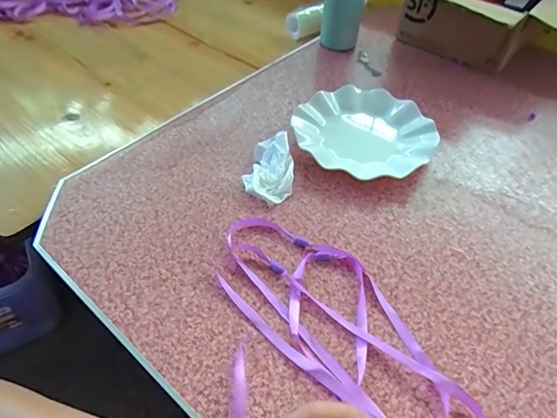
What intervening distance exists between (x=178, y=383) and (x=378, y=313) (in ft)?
0.622

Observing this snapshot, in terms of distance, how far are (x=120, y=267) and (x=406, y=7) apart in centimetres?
60.4

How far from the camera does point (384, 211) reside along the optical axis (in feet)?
1.510

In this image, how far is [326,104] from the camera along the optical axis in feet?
1.817

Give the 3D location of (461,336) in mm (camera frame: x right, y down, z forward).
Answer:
(170, 118, 365)

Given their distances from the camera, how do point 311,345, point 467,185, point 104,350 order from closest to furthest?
point 311,345 → point 467,185 → point 104,350

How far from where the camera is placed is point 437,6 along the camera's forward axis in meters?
0.633

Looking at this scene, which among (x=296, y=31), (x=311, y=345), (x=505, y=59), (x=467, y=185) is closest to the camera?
(x=311, y=345)

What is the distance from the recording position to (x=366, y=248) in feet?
1.400

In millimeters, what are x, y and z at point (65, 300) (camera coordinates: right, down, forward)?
(-556, 240, 1053)

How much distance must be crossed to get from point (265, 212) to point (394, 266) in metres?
0.153

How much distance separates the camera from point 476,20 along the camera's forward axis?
2.007 feet

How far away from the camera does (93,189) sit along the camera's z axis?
476 millimetres

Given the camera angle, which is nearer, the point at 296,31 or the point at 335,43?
the point at 335,43

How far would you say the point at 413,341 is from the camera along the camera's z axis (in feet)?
1.181

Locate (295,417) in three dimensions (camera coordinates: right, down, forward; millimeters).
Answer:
(10, 121, 232)

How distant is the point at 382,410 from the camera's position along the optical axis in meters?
0.323

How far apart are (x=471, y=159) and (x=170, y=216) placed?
0.392 meters

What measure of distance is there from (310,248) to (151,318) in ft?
0.560

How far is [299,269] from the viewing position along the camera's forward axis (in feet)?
1.331

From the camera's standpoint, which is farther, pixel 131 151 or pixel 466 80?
pixel 466 80

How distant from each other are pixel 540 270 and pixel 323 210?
0.236m

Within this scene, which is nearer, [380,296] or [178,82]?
[380,296]
